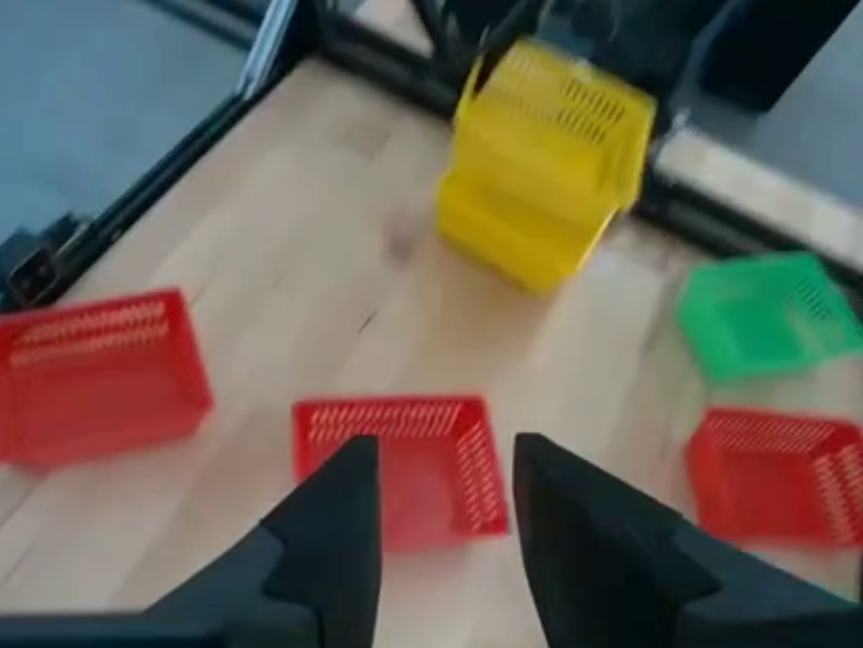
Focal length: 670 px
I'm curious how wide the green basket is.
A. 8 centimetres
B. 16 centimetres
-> B. 16 centimetres
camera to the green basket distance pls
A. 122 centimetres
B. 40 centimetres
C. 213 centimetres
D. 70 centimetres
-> D. 70 centimetres
